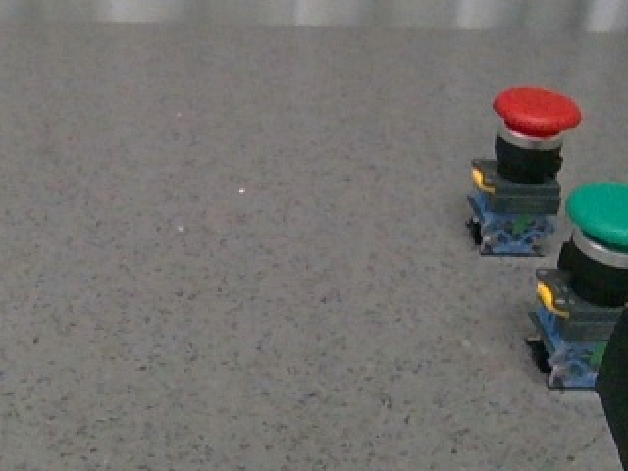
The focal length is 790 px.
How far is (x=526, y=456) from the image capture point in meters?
0.30

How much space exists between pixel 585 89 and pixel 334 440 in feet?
1.33

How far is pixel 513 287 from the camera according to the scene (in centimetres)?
38.1

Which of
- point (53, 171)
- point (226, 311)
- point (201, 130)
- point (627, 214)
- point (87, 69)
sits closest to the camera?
point (627, 214)

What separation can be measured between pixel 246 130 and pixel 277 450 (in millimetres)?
260

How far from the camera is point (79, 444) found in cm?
27.5

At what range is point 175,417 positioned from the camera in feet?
0.95

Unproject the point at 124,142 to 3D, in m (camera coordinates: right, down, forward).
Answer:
(-0.117, -0.057, 0.471)

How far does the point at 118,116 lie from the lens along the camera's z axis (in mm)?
503

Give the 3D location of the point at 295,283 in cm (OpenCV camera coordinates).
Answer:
(-1.0, 2.2, 36.7)

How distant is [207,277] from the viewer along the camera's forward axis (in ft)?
1.20

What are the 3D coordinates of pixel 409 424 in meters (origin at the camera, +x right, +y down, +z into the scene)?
(0.034, 0.069, 0.302)

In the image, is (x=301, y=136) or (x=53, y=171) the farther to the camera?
(x=301, y=136)

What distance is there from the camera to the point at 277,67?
0.59 meters

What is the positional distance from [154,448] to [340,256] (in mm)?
146

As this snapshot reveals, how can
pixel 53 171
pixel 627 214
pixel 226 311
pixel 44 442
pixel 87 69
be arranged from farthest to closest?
pixel 87 69 → pixel 53 171 → pixel 226 311 → pixel 627 214 → pixel 44 442

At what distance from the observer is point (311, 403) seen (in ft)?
1.00

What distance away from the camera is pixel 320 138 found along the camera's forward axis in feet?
1.63

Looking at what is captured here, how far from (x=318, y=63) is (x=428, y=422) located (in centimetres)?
36.8

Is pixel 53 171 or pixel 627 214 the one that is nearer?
pixel 627 214

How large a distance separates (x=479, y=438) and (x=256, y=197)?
0.18 meters

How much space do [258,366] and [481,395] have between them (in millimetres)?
87

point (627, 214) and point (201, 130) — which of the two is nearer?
point (627, 214)
